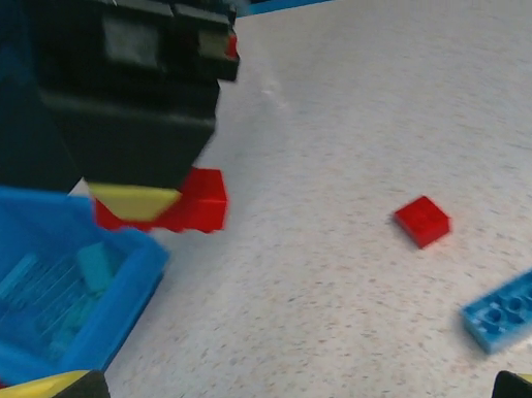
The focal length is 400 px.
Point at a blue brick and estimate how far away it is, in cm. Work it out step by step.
Location: (511, 311)
Edges: (503, 284), (530, 333)
Size in pixels = √((530 − 503)² + (333 − 284)²) = 56 px
Physical size ≈ 3.7 cm
Depth = focal length × physical size ÷ size in pixels = 400 × 3.7 ÷ 56 = 26.4 cm
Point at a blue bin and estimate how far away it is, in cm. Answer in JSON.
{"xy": [59, 288], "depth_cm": 45.7}
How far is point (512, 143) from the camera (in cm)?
38.2
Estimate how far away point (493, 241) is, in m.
0.329
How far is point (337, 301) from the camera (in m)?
0.347
